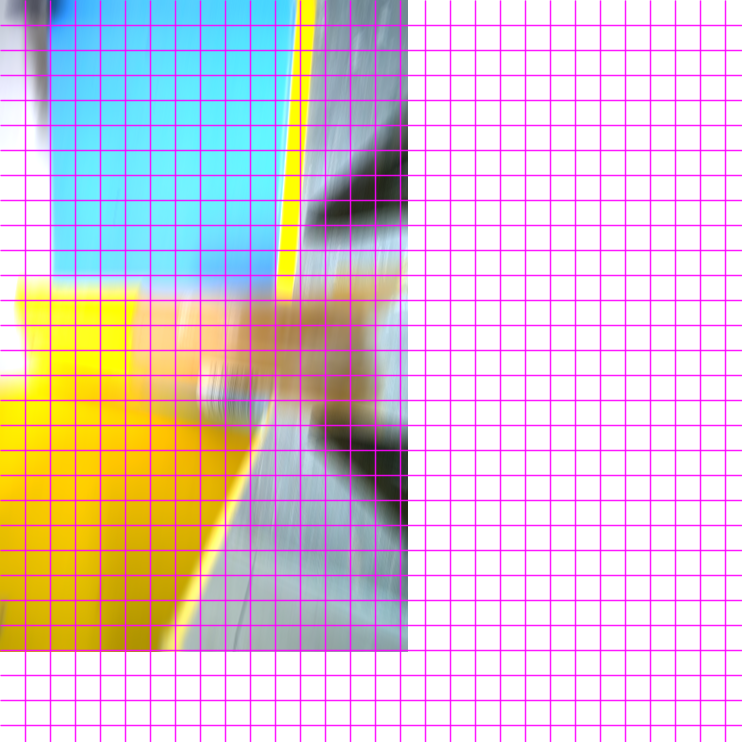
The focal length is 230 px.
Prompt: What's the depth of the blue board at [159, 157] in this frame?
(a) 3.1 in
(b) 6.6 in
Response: b

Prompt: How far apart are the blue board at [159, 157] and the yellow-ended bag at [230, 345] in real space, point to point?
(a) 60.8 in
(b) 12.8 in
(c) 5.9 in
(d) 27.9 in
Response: c

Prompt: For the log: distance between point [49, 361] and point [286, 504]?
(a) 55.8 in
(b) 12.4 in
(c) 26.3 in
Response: b

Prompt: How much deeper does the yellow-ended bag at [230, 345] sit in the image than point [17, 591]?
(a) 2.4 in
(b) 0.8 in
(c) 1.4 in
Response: a

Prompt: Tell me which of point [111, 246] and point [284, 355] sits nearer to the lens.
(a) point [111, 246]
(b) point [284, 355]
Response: b

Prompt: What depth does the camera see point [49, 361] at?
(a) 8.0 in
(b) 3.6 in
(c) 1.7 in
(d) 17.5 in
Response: a

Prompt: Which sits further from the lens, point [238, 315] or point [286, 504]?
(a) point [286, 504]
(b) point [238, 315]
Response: a

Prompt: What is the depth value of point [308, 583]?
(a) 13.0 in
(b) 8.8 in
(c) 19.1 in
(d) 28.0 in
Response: a

